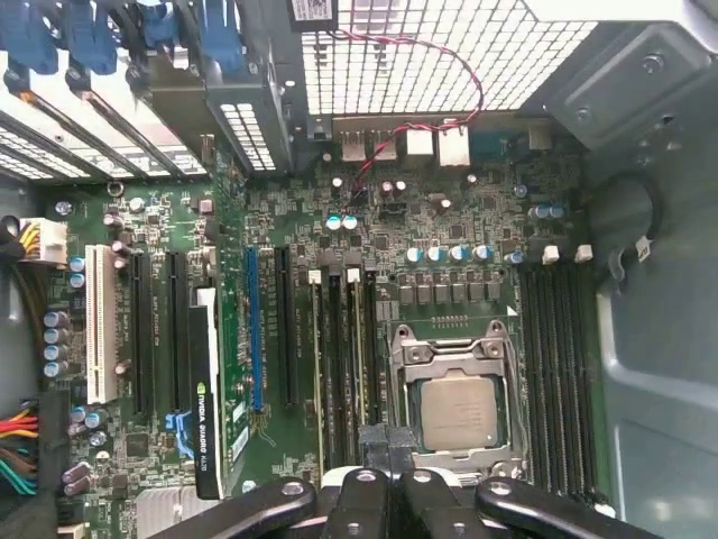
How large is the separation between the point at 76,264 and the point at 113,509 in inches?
5.45

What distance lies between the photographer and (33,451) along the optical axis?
0.733 feet

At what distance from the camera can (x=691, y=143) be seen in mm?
193

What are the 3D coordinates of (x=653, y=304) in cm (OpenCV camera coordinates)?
(15.4, 1.5, 22.8)

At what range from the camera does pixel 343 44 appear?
0.17 metres

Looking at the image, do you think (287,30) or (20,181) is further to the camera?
(20,181)

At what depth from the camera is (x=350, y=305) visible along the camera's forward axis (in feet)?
0.85

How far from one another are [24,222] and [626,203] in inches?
12.69

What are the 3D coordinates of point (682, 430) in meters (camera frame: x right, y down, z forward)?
(0.155, 0.073, 0.209)

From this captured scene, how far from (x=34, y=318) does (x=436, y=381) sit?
0.23 metres

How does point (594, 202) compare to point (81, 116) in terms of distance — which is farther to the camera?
point (594, 202)

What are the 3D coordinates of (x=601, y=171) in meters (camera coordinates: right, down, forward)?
(0.141, -0.060, 0.253)

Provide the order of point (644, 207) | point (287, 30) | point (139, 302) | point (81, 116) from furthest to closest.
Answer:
1. point (139, 302)
2. point (644, 207)
3. point (81, 116)
4. point (287, 30)

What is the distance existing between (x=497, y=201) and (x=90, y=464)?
281 millimetres

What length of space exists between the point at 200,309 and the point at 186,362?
0.08 m

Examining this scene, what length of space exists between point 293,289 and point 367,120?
0.334 ft

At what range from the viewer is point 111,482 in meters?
0.25

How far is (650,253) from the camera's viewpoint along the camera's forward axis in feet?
0.74

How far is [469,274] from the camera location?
0.27m

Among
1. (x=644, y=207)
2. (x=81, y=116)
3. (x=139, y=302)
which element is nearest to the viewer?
(x=81, y=116)

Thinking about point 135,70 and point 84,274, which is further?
point 84,274

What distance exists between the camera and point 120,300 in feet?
0.83

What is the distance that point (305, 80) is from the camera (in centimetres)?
19.3
